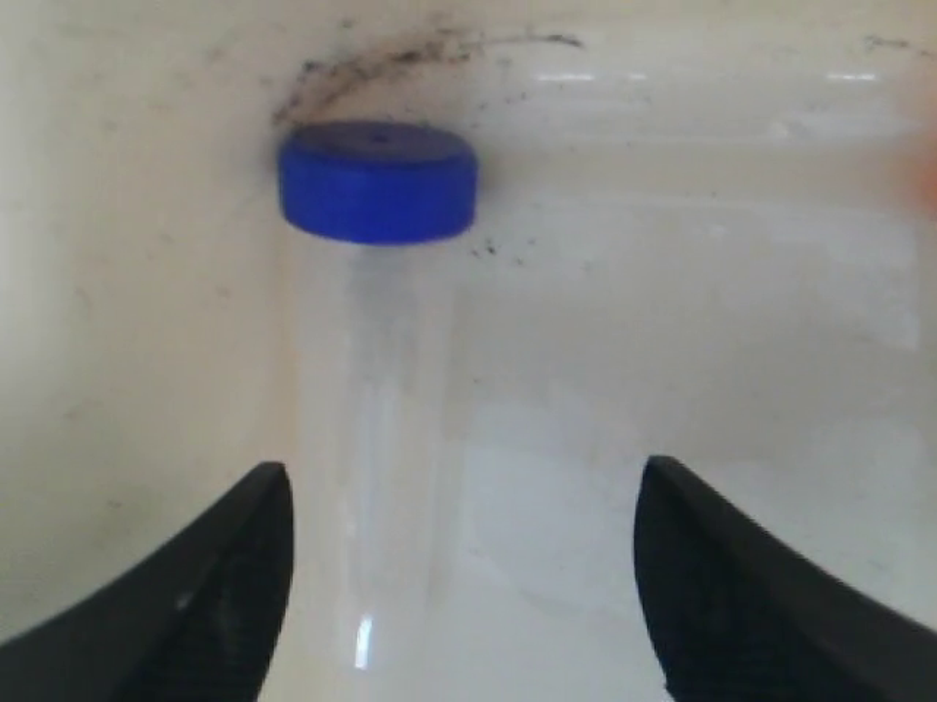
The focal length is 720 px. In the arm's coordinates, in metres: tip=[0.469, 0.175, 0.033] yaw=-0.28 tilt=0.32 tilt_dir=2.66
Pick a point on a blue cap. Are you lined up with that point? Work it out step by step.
Blue cap: at (379, 180)
Going straight down, the gripper lands at: (508, 437)
Gap right in the image ≈ -0.015 m
Gap up in the image ≈ 0.054 m
Image right, in the arm's axes = (cos(yaw), sin(yaw)) = (cos(-0.28), sin(-0.28)) = (0.961, -0.276)
Image up, in the arm's axes = (-sin(yaw), cos(yaw)) = (0.276, 0.961)
Move = gap right · image right + gap up · image up = -0.015 · (0.961, -0.276) + 0.054 · (0.276, 0.961) = (0.000, 0.056) m
New position = tip + move = (0.469, 0.175) + (0.000, 0.056) = (0.469, 0.231) m
Distance to move = √(0.000² + 0.056²) = 0.056 m
Lined up (within 0.02 m)? 0.056 ≥ 0.02, so no
